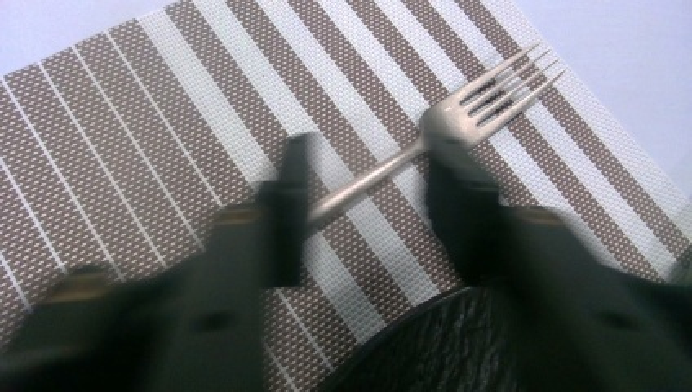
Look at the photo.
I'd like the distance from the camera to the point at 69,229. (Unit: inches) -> 4.5 in
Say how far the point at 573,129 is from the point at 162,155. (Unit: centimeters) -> 16.8 cm
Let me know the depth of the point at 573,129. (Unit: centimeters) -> 15.3 cm
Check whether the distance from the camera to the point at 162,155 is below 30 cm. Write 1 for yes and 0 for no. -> 1
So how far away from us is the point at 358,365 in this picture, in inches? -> 3.7 in
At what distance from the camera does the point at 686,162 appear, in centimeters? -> 15.8 cm
